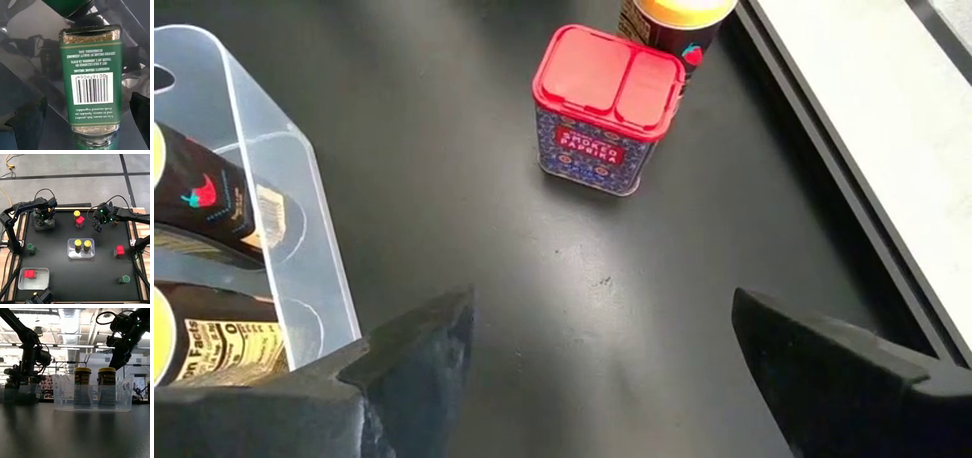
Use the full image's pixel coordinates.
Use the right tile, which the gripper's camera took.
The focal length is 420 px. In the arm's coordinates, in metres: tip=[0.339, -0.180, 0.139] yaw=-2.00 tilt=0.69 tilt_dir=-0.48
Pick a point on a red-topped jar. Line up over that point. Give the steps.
Red-topped jar: at (605, 114)
Where the gripper would land: (576, 340)
Error right in the image ≈ 0.008 m
Error up in the image ≈ 0.094 m
Image right, in the arm's axes = (cos(yaw), sin(yaw)) = (cos(-2.00), sin(-2.00)) = (-0.416, -0.909)
Image up, in the arm's axes = (-sin(yaw), cos(yaw)) = (0.909, -0.416)
Move = error right × image right + error up × image up = 0.008 × (-0.416, -0.909) + 0.094 × (0.909, -0.416) = (0.082, -0.046) m
Target = tip + move = (0.339, -0.180) + (0.082, -0.046) = (0.421, -0.226) m
Length of the move = √(0.082² + (-0.046)²) = 0.094 m
Lined up already (within 0.02 m)? 0.094 ≥ 0.02, so no
